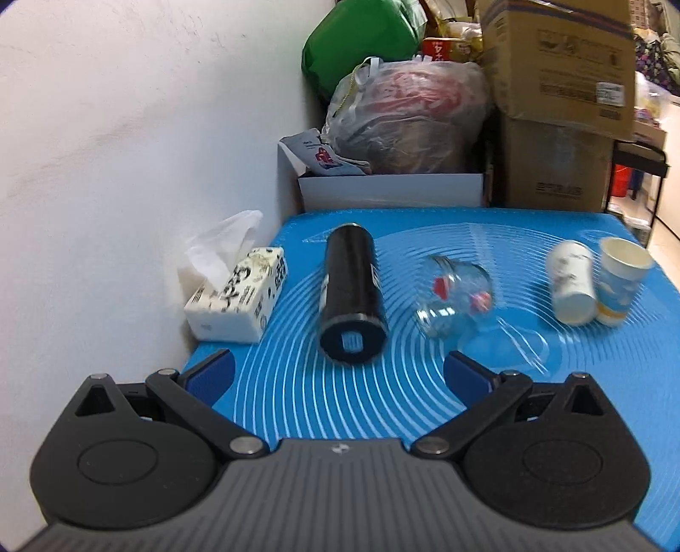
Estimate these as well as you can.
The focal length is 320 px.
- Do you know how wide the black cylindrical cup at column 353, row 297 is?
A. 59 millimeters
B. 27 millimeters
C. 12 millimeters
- A
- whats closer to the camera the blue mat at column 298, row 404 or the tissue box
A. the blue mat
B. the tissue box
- A
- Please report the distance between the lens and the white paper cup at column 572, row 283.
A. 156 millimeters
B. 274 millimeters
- B
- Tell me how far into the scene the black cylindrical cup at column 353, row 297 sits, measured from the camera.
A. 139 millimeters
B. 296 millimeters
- B
